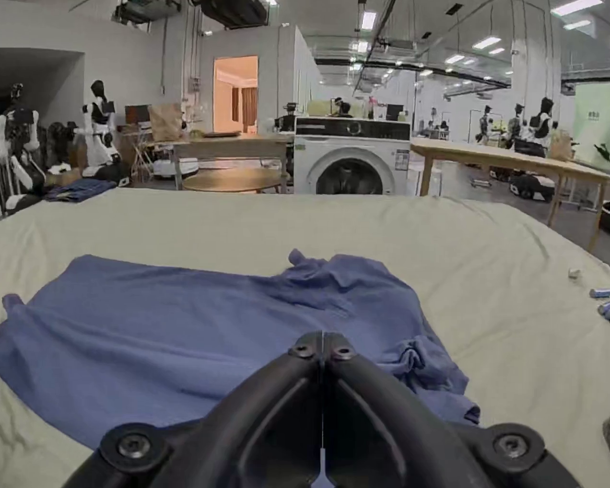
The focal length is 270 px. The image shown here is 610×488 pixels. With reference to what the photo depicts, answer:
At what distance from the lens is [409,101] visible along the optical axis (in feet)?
21.639

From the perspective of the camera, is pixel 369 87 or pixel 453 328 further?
pixel 369 87

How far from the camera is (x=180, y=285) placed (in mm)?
398

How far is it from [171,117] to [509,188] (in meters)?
4.504

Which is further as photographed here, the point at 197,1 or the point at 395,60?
the point at 395,60

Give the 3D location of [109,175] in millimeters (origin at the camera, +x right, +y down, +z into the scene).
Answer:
(-2615, -831, 2948)

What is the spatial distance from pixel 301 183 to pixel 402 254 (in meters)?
0.939

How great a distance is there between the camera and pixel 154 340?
0.995ft

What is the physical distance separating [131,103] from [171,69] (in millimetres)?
1262

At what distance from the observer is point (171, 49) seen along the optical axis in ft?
14.927

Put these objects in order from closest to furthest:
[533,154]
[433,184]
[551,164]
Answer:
[551,164] < [533,154] < [433,184]

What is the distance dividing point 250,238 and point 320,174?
33.28 inches

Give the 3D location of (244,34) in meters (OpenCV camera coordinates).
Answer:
(-1.491, -4.751, 4.918)

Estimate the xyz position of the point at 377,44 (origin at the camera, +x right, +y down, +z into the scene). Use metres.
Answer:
(2.010, -5.645, 6.173)

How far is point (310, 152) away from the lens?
1.288 metres

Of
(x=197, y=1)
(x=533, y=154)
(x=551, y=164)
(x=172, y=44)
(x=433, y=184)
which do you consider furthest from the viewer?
(x=172, y=44)

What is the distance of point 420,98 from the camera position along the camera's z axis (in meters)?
6.333

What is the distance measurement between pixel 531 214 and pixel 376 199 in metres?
2.981

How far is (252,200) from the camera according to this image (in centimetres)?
88.2

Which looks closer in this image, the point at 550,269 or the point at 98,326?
the point at 98,326

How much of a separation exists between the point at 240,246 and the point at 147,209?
1.427 ft

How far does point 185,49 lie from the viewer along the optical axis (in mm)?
4651

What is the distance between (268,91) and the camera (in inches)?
217.19
